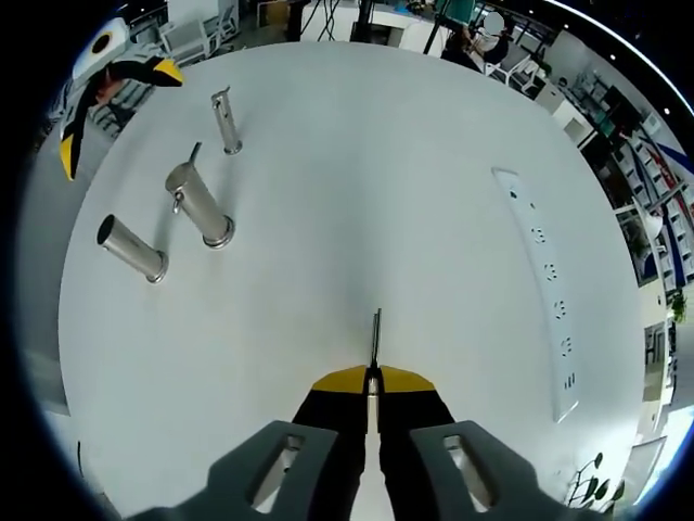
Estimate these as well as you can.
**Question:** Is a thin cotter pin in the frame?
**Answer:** yes

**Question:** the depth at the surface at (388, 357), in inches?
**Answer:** 5.4 inches

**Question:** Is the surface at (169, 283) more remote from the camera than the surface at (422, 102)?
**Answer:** no

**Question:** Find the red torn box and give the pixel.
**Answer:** red torn box not visible

